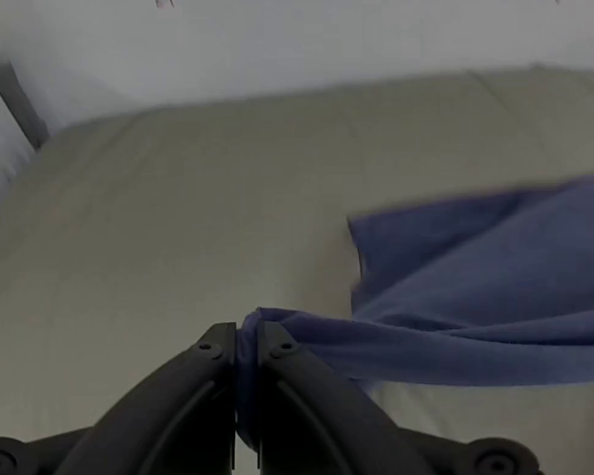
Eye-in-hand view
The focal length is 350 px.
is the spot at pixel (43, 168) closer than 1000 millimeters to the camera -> yes
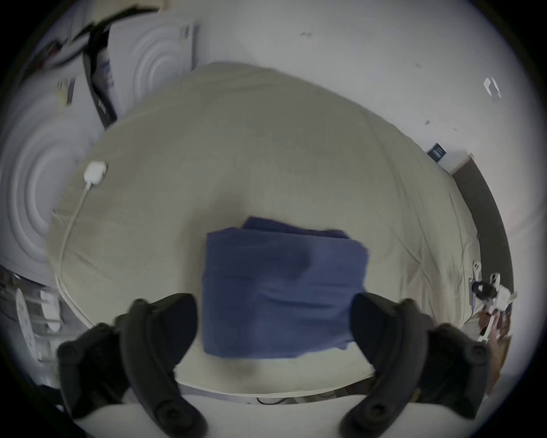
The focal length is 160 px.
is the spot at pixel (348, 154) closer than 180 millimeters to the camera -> no
